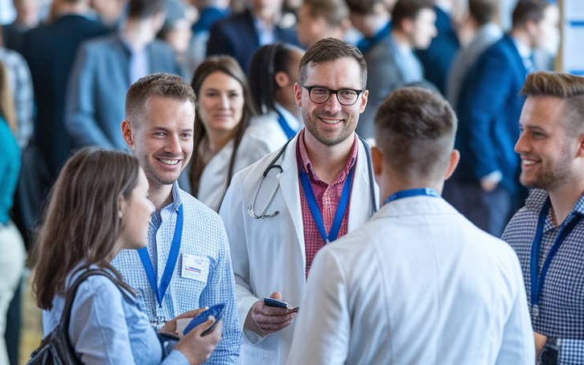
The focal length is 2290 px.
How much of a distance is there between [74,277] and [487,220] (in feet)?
30.8

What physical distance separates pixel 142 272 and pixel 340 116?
30.9 inches

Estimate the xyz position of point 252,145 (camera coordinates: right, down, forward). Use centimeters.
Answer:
(-14, -13, 826)

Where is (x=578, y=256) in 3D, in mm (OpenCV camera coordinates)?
(702, 180, 5611)

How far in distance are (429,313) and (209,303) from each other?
1.52 m

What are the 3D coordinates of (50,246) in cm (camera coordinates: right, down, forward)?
(-54, 14, 506)

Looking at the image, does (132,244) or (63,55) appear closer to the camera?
(132,244)

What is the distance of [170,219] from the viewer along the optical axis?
5971 millimetres

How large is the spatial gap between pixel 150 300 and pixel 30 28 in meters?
9.44

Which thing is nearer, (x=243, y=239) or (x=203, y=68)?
(x=243, y=239)

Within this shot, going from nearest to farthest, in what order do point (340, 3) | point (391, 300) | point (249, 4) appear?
point (391, 300) → point (340, 3) → point (249, 4)

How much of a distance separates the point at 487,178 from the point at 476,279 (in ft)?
31.0

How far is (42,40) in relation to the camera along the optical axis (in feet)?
47.8

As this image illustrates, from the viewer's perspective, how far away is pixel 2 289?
10.1 meters

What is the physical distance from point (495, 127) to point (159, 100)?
805 centimetres

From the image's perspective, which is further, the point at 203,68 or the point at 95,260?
the point at 203,68

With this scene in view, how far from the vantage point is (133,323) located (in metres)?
4.97

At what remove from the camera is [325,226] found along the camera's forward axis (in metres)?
6.27

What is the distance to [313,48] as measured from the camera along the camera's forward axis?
6410 mm

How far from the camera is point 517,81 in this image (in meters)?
13.8

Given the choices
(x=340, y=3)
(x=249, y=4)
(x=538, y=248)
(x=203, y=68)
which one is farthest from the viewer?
(x=249, y=4)

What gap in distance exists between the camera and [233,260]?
6.49m

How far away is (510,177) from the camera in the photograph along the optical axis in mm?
14332
